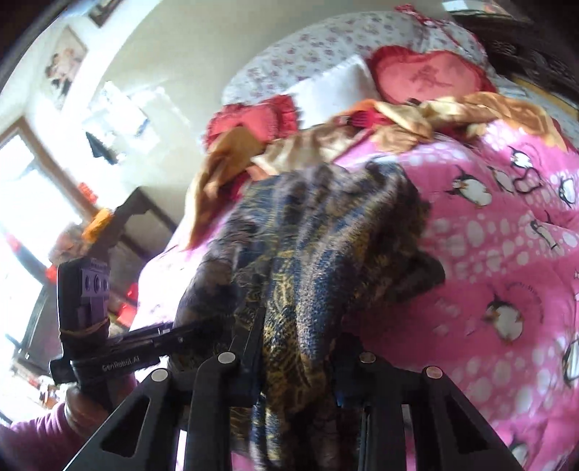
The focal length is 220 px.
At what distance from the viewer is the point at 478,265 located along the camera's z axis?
0.502 ft

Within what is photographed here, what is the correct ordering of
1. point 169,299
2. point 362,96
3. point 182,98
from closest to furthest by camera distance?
point 169,299, point 362,96, point 182,98

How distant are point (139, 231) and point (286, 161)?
2182mm

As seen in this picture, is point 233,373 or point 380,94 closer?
point 233,373

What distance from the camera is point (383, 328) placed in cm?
15.8

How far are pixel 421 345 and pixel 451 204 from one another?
0.14 meters

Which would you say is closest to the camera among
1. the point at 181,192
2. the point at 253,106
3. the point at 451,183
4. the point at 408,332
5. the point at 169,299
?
the point at 408,332

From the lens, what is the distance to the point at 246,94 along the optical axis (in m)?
0.77

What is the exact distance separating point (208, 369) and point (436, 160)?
28.4cm

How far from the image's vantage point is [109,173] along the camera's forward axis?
144.4 centimetres

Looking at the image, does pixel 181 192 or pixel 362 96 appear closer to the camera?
pixel 362 96

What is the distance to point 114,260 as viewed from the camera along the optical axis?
180.4cm

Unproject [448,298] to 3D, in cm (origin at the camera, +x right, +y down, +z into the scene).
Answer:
(13.2, 4.8, 14.7)

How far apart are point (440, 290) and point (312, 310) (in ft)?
0.46

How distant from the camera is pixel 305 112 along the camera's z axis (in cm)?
63.0

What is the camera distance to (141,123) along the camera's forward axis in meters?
1.14

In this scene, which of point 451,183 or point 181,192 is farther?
point 181,192

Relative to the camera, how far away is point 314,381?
73 mm

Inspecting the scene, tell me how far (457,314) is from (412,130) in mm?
253

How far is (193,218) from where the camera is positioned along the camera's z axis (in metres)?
0.40

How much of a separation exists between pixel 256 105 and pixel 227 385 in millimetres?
823

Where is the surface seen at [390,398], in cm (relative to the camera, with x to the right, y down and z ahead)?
(3.1, 4.9, 5.0)

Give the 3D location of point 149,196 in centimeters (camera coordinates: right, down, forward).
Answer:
(-117.0, -35.8, 161.5)
